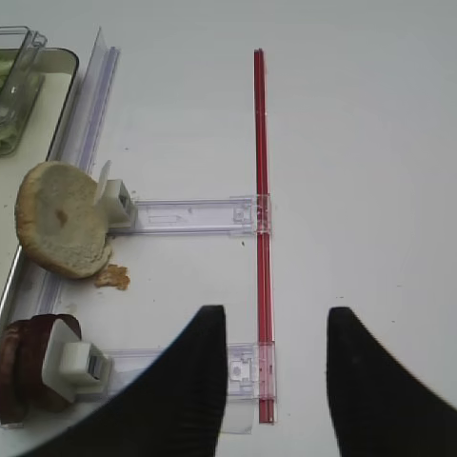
**How far away does the meat patties at <29, 367> sit from the point where this was shot?**
approximately 0.276 m

**Which way must you shift to be aligned with the meat patties at <29, 367>: left or right?**
left

